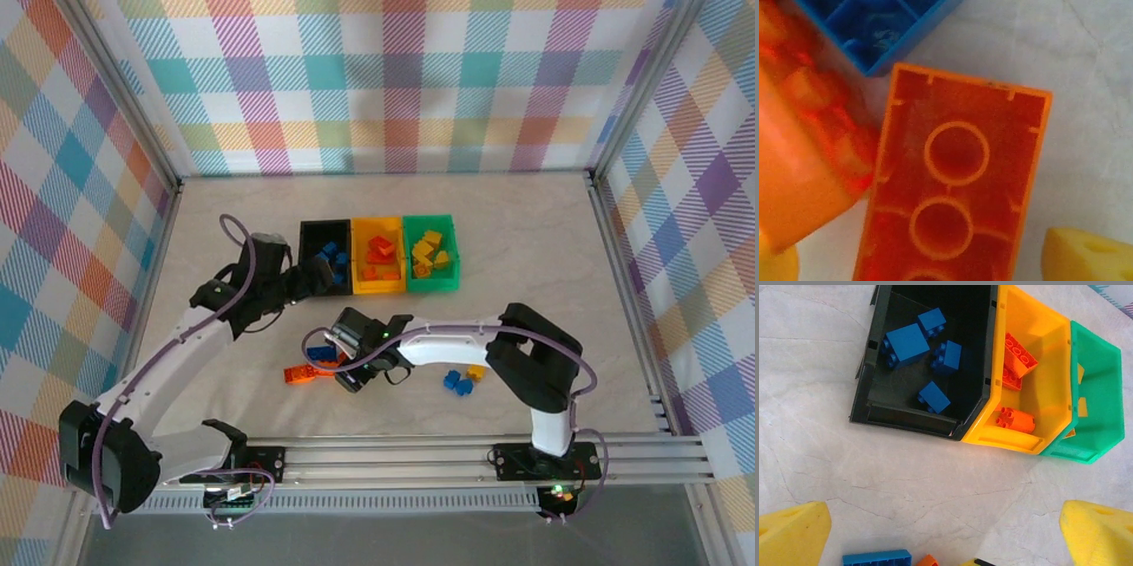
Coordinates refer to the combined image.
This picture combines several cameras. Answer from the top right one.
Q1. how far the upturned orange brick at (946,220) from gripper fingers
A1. It measures 13 millimeters.

